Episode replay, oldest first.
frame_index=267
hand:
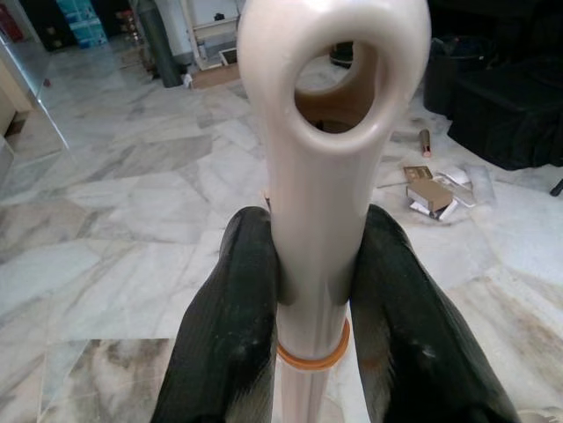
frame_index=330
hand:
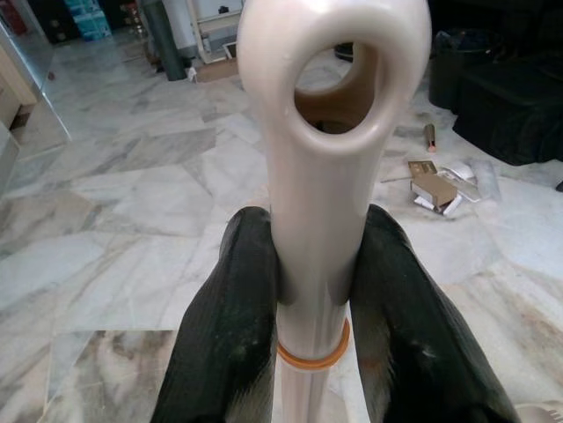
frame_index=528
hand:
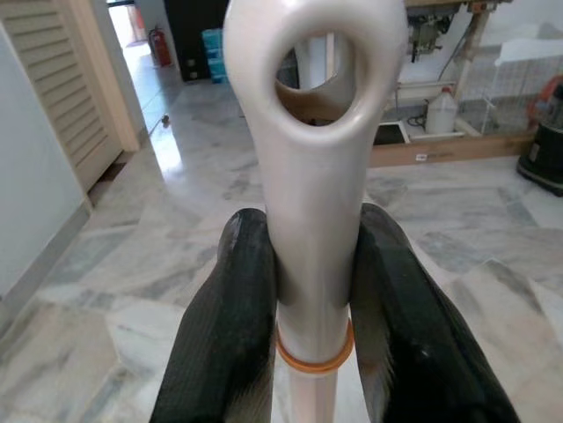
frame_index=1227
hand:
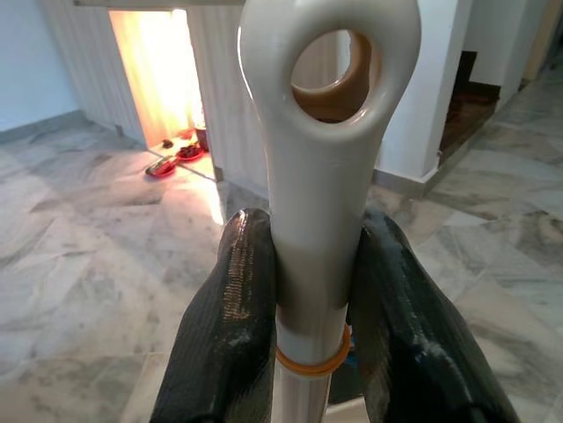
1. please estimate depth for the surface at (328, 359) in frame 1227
4.2 inches
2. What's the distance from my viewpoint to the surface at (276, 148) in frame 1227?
2.6 inches
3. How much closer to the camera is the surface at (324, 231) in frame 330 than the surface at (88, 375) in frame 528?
33.7 inches
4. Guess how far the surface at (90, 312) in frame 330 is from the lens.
40.9 inches
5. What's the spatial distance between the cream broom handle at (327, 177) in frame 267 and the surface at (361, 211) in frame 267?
0.6 inches
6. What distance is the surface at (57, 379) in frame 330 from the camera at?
35.6 inches
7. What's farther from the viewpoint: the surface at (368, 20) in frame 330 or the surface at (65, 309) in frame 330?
The surface at (65, 309) in frame 330
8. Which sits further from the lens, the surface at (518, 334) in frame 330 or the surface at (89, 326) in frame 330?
The surface at (89, 326) in frame 330
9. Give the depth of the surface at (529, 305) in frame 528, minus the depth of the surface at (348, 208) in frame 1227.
36.1 inches
